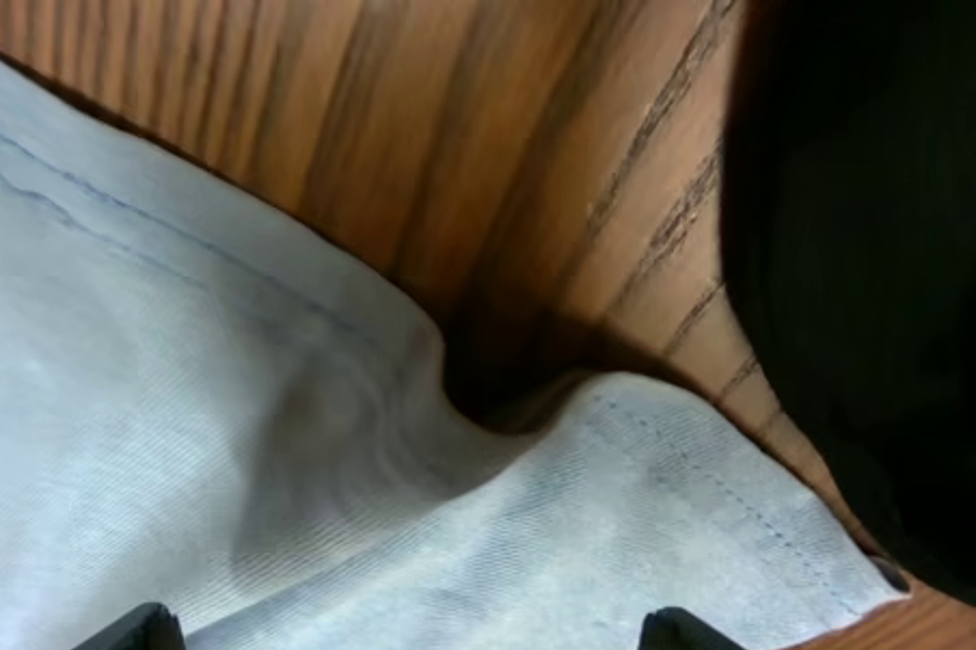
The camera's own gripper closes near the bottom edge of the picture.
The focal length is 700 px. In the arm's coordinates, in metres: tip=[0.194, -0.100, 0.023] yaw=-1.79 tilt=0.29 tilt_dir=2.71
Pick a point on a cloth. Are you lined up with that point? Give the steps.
Cloth: at (85, 407)
Where the gripper would land: (419, 488)
Error right in the picture ~ -0.057 m
Error up in the picture ~ 0.010 m
Picture right, in the arm's axes = (cos(yaw), sin(yaw)) = (cos(-1.79), sin(-1.79)) = (-0.217, -0.976)
Picture up, in the arm's axes = (-sin(yaw), cos(yaw)) = (0.976, -0.217)
Move = error right * picture right + error up * picture up = -0.057 * (-0.217, -0.976) + 0.010 * (0.976, -0.217) = (0.022, 0.053) m
New position = tip + move = (0.194, -0.100) + (0.022, 0.053) = (0.216, -0.047) m
Length of the move = sqrt(0.022**2 + 0.053**2) = 0.057 m
Lined up (within 0.02 m)? 0.057 >= 0.02, so no
